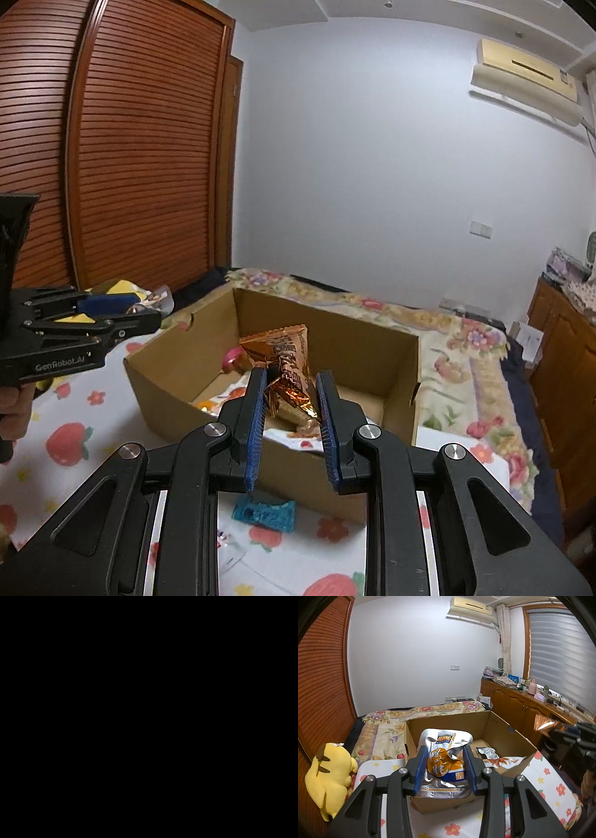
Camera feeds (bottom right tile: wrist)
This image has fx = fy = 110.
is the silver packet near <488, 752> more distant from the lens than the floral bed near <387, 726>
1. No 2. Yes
1
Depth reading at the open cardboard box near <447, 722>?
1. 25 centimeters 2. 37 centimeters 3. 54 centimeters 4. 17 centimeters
2
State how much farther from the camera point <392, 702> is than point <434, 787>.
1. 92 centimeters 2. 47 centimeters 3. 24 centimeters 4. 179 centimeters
4
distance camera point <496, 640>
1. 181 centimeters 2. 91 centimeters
1
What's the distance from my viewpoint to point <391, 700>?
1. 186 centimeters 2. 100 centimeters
1
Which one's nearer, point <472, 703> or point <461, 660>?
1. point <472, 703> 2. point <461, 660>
1
